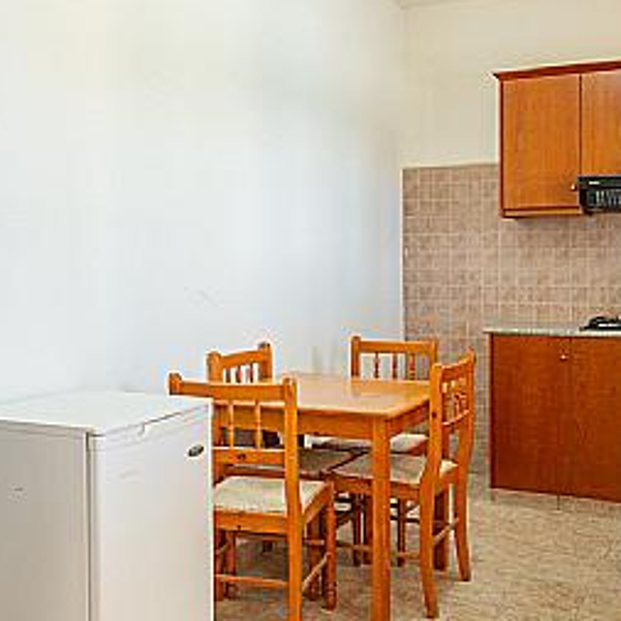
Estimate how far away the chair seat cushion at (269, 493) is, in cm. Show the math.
Edges: (213, 489), (317, 496)
Actual span ~ 35.4 cm
Apparent span = sqrt((317 - 213)**2 + (496 - 489)**2) = 104 px
Focal length ~ 860 px
Distance = focal length * actual span / apparent span = 860 * 35.4 / 104 = 292.7 cm
